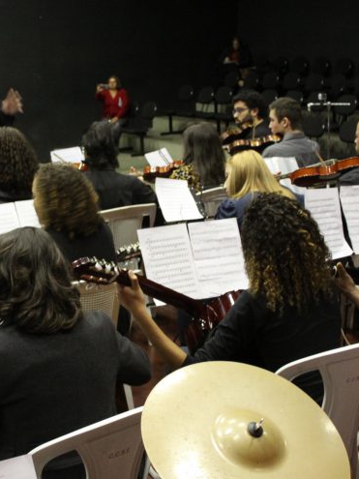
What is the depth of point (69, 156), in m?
5.85
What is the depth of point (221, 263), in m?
3.28
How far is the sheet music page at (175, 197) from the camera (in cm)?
427.3
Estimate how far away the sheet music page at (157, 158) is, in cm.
530.5
